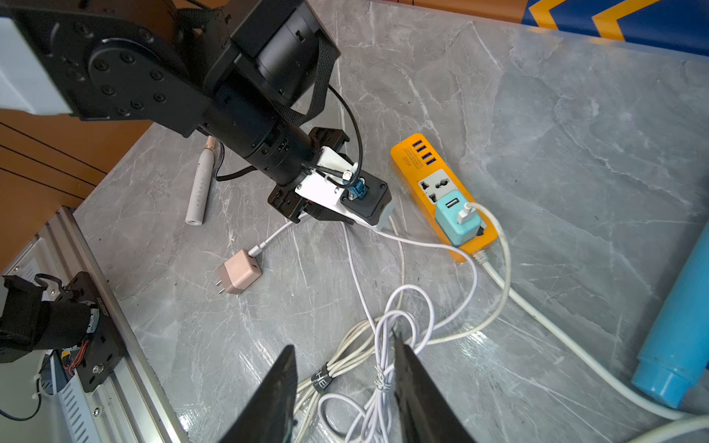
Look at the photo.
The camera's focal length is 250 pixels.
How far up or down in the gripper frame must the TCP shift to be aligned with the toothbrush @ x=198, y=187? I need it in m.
down: 0.061 m

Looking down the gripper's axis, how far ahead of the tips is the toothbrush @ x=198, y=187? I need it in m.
0.335 m

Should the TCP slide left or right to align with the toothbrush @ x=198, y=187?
left

